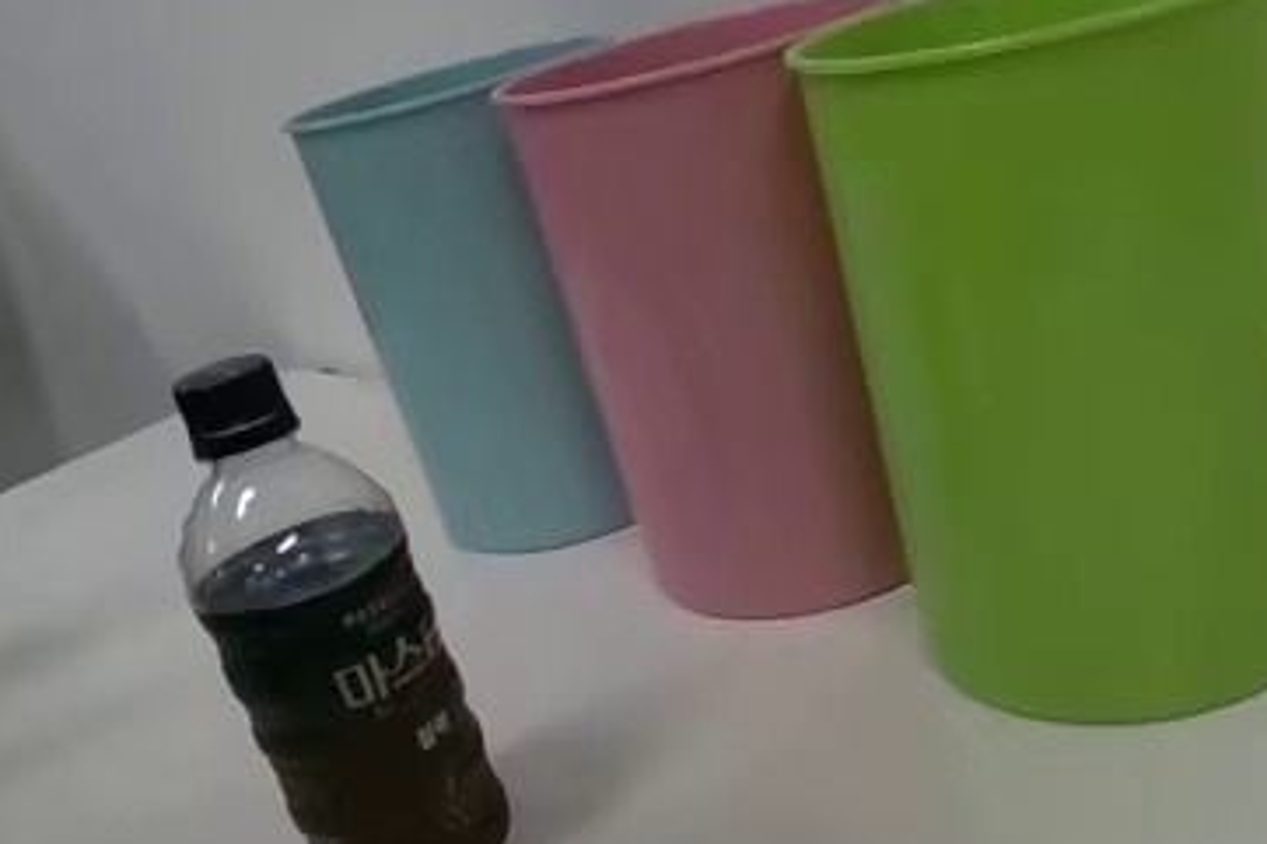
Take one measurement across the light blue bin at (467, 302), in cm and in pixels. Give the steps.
Actual size ≈ 26.9 cm
Edge pixels: (441, 66), (561, 549)
Size in the image = √((561 − 441)² + (549 − 66)²) = 498 px
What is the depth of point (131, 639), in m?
0.731
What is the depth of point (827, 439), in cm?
54.2
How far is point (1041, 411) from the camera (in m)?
0.414
